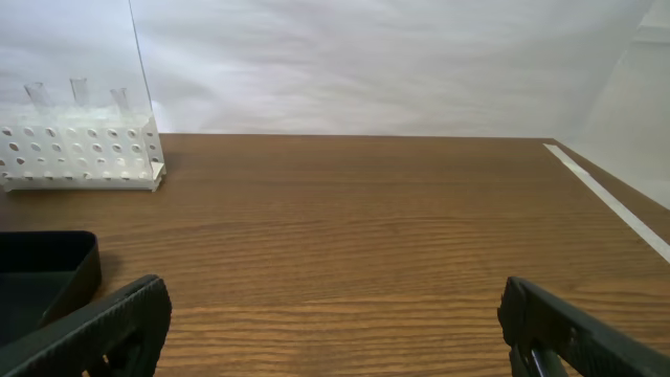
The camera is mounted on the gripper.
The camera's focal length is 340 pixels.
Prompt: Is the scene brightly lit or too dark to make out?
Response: Brightly lit and easy to make out.

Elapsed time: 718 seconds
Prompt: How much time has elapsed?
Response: 718 seconds

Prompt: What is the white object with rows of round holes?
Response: It is a rack holding clear tubes.

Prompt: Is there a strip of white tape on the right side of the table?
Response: Yes, there is.

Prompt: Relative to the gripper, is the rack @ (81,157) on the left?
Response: Yep.

